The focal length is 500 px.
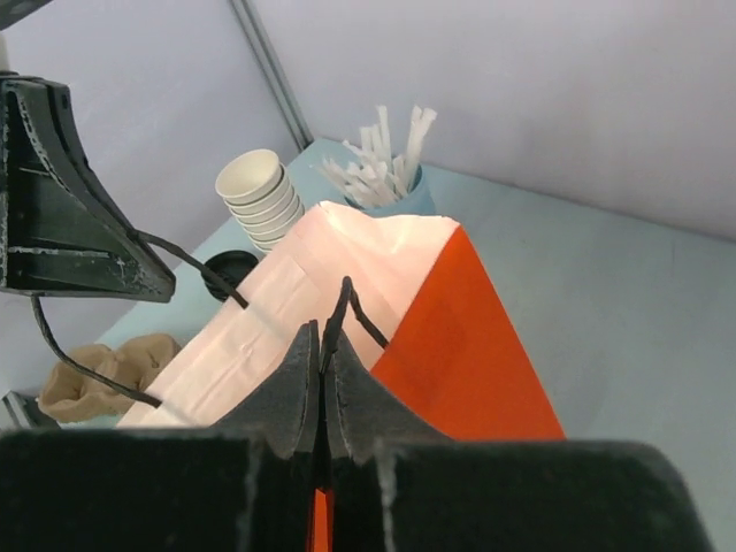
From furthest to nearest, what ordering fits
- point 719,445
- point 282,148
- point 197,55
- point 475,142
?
point 282,148, point 197,55, point 475,142, point 719,445

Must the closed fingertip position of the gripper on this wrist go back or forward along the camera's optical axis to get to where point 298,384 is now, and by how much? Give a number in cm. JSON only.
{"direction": "back", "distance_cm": 5.5}

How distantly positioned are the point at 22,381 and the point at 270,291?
778mm

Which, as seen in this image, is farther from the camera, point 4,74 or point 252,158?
point 252,158

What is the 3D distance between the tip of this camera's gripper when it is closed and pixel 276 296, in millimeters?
133

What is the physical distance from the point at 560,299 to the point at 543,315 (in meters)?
0.031

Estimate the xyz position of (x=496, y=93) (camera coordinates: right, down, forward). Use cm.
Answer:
(16.9, -24.2, 67.2)

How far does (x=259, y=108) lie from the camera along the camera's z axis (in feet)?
3.182

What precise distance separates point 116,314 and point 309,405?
36.54 inches

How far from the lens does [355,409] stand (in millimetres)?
83

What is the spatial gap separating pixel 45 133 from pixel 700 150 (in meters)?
0.613

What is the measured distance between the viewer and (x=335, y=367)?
0.105m

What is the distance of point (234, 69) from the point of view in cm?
90.0

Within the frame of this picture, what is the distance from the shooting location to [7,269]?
0.224m

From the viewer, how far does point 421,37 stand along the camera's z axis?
26.81 inches

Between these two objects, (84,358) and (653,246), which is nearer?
(653,246)

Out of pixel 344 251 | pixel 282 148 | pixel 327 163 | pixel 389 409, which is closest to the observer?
pixel 389 409

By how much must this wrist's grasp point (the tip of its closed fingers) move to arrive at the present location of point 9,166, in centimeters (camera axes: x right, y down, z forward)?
(-14.9, -6.7, 6.3)

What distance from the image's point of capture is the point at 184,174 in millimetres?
900

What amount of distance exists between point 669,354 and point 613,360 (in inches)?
2.11

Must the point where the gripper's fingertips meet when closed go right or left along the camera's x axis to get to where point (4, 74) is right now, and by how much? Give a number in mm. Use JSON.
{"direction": "left", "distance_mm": 151}

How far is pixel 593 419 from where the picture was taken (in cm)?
52.0

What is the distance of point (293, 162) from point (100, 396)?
1.888 ft

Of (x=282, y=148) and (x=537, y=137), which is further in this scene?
(x=282, y=148)

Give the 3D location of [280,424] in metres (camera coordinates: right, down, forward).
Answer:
(-0.014, 0.023, 0.076)

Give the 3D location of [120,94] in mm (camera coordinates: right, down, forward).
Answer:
(-400, -293, 766)

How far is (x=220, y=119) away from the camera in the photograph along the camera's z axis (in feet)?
3.001
